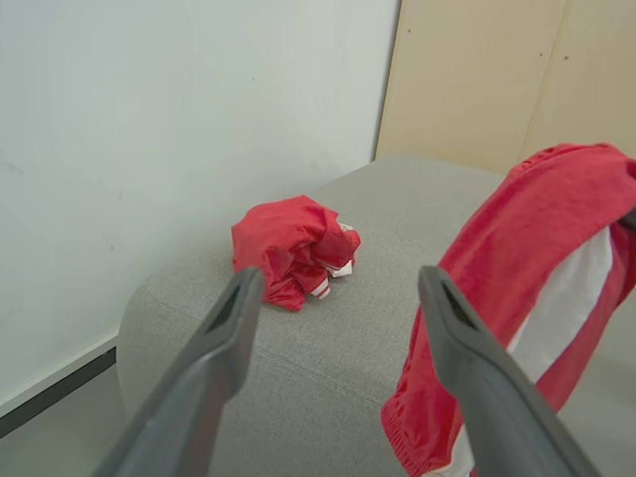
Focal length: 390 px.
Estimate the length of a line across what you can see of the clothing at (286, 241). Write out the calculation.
Physical span ≈ 13.9 cm
Endpoints: (254, 207), (329, 286)
Apparent span = √((329 - 254)² + (286 - 207)²) = 109 px
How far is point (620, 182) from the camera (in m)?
0.190
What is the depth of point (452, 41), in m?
1.256
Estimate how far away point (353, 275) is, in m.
0.543
